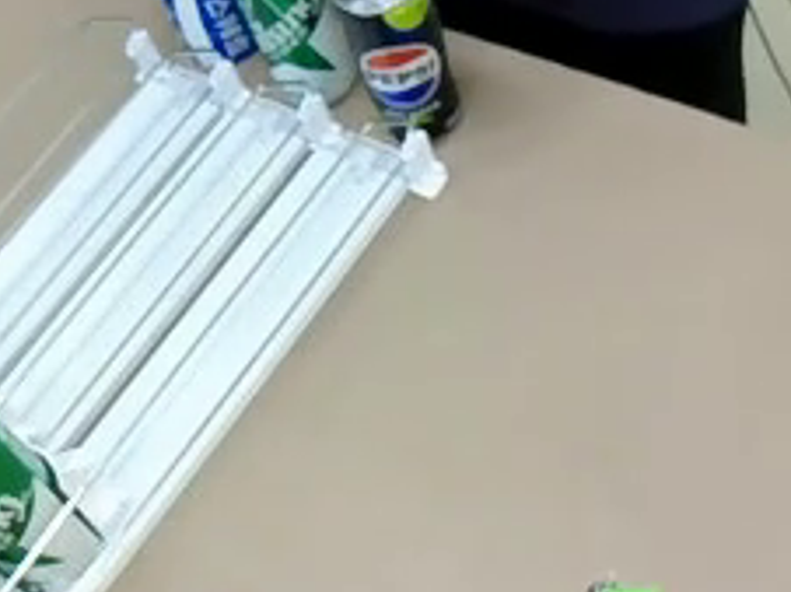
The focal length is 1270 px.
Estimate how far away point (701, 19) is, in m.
0.900
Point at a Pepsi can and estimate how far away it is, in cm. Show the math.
Position in the image: (386, 5)
Opposite edges: (359, 60), (438, 32)
Size in the image = √((438 - 359)² + (60 - 32)²) = 84 px
Real size ≈ 4.7 cm
Distance from the camera = focal length × real size / size in the image = 1270 × 4.7 / 84 = 71.1 cm
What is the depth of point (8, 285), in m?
0.782
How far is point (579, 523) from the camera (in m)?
0.584
